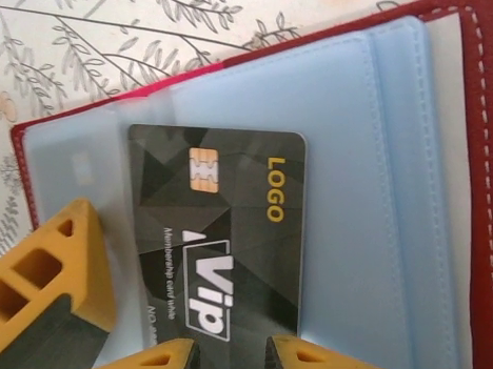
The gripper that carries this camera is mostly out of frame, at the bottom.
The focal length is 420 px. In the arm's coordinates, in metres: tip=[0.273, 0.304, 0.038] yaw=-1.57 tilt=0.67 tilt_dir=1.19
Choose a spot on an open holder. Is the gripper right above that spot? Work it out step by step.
Open holder: pixel (482, 145)
Going straight down, the gripper lands at: (270, 328)
Offset right in the picture: about 0.041 m
Offset up in the picture: about 0.048 m
Picture right, in the arm's axes = (cos(yaw), sin(yaw)) = (cos(-1.57), sin(-1.57)) = (0.001, -1.000)
Picture up, in the arm's axes = (-sin(yaw), cos(yaw)) = (1.000, 0.001)
Move = offset right * picture right + offset up * picture up = 0.041 * (0.001, -1.000) + 0.048 * (1.000, 0.001) = (0.048, -0.041) m
Goal = tip + move = (0.273, 0.304) + (0.048, -0.041) = (0.321, 0.263) m
Distance to move = sqrt(0.048^2 + (-0.041)^2) = 0.063 m
Lined up (within 0.02 m)? 0.063 >= 0.02, so no
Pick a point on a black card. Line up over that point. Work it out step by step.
Black card: pixel (214, 240)
Going straight down, the gripper lands at: (270, 328)
Offset right in the picture: about -0.017 m
Offset up in the picture: about 0.021 m
Picture right, in the arm's axes = (cos(yaw), sin(yaw)) = (cos(-1.57), sin(-1.57)) = (0.001, -1.000)
Picture up, in the arm's axes = (-sin(yaw), cos(yaw)) = (1.000, 0.001)
Move = offset right * picture right + offset up * picture up = -0.017 * (0.001, -1.000) + 0.021 * (1.000, 0.001) = (0.021, 0.017) m
Goal = tip + move = (0.273, 0.304) + (0.021, 0.017) = (0.294, 0.321) m
Distance to move = sqrt(0.021^2 + 0.017^2) = 0.027 m
Lined up already (within 0.02 m)? 0.027 >= 0.02, so no
